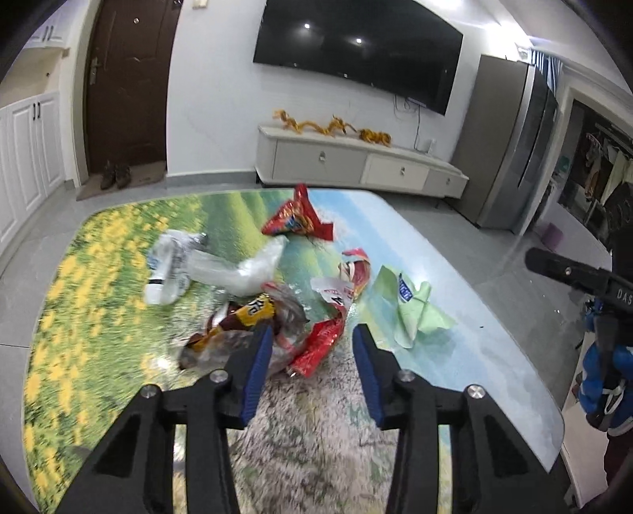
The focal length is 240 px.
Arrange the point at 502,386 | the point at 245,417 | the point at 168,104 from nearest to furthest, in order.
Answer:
1. the point at 245,417
2. the point at 502,386
3. the point at 168,104

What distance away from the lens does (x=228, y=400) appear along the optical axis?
0.220 feet

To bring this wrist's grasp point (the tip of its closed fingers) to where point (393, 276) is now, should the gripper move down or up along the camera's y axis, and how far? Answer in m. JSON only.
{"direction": "up", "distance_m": 0.024}

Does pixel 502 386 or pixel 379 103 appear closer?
pixel 502 386

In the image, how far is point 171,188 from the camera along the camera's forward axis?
4.425 feet

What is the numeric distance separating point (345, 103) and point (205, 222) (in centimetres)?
152.6

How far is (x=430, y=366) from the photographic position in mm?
203

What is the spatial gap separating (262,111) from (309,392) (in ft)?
5.08

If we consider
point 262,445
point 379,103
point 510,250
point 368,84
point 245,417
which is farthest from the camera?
point 510,250

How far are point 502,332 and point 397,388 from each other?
30.0 centimetres

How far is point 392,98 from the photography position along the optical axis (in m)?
1.42

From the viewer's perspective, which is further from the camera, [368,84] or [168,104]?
[368,84]

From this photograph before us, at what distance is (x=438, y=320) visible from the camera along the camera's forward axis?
21.8cm

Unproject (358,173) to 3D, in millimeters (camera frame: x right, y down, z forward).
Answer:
(287, -596, 1455)

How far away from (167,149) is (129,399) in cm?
157.7

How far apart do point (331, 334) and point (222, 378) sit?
11.5 cm

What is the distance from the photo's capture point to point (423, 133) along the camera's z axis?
5.574 ft

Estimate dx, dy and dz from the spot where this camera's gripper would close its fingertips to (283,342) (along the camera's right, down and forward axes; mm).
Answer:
(-21, 20, 40)

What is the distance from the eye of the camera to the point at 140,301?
197mm

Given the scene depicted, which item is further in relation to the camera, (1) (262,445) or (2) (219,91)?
(2) (219,91)

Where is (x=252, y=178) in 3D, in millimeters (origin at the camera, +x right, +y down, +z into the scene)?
(-409, -588, 1519)

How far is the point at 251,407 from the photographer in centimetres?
7.1

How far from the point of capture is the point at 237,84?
1082mm

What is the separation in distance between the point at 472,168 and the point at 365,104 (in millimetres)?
1190

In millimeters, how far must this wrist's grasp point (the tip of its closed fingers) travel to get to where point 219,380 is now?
68

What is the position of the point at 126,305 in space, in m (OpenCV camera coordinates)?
(-0.187, 0.039, 0.188)

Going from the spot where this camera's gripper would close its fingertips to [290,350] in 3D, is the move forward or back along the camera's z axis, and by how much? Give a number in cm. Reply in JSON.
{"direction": "forward", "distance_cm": 3.7}
